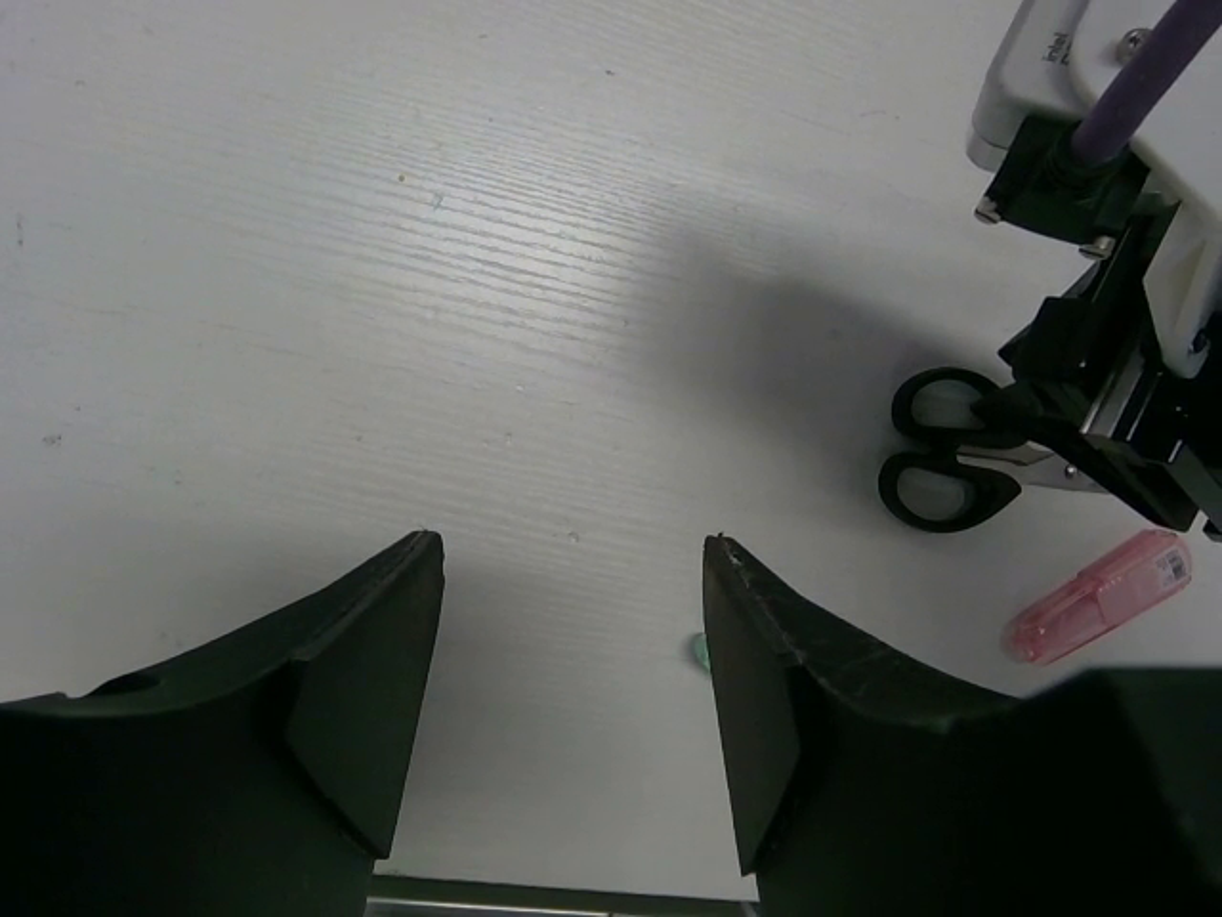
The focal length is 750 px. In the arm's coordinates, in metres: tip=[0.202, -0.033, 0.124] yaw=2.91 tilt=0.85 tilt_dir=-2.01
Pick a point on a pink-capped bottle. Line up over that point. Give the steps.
Pink-capped bottle: at (1135, 577)
Spot straight below the gripper: (505, 492)
Error right in the picture ~ 0.258 m
Error up in the picture ~ -0.038 m
Picture right, in the arm's axes = (cos(yaw), sin(yaw)) = (cos(2.91), sin(2.91)) = (-0.973, 0.230)
Picture up, in the arm's axes = (-sin(yaw), cos(yaw)) = (-0.230, -0.973)
Move = error right * picture right + error up * picture up = 0.258 * (-0.973, 0.230) + (-0.038) * (-0.230, -0.973) = (-0.242, 0.096) m
Goal = tip + move = (0.202, -0.033) + (-0.242, 0.096) = (-0.040, 0.063) m
Distance to move = sqrt((-0.242)**2 + 0.096**2) = 0.260 m
Lined up before moving (within 0.02 m)? 0.260 >= 0.02, so no
